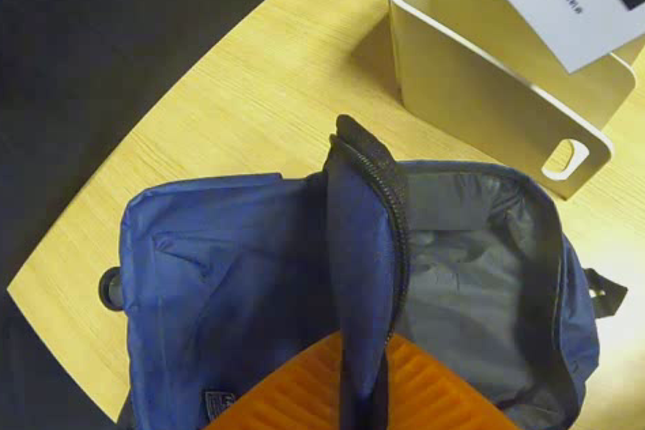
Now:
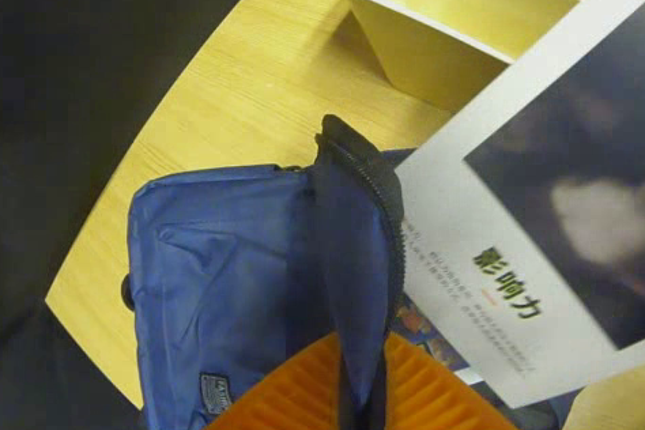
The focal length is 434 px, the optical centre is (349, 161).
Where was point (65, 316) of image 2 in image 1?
[29, 307]
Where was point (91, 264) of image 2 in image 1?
[67, 256]
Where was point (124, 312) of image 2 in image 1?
[101, 310]
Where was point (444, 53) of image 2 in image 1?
[479, 79]
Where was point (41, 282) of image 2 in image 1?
[8, 268]
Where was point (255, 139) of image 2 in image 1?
[263, 146]
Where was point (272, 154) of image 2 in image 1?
[280, 163]
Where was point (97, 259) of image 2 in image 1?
[74, 251]
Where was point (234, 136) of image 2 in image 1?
[240, 139]
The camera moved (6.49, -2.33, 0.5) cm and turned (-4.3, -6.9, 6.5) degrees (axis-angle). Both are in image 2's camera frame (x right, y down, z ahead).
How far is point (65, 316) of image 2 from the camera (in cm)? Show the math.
Same point in image 1: (29, 307)
Lens distortion: too large to triangulate
Estimated depth ~ 50.0 cm
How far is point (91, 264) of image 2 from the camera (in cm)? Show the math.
Same point in image 1: (67, 256)
Lens distortion: too large to triangulate
Estimated depth ~ 50.9 cm
